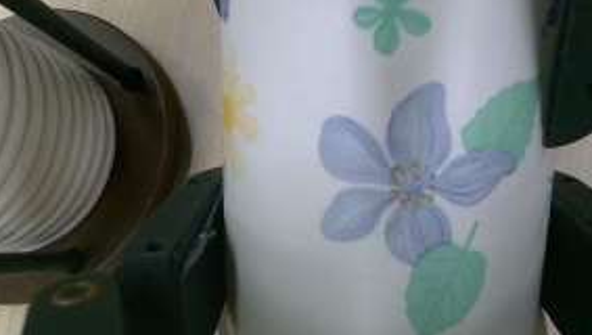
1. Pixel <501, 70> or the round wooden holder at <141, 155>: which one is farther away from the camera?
the round wooden holder at <141, 155>
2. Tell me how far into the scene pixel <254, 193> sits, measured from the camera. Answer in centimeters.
6.2 centimeters
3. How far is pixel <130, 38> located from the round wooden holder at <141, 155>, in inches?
1.8 inches
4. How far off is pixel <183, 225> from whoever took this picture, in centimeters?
7.0 centimeters
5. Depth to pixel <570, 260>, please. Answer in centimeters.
6.7 centimeters
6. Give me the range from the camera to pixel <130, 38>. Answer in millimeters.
171 millimeters
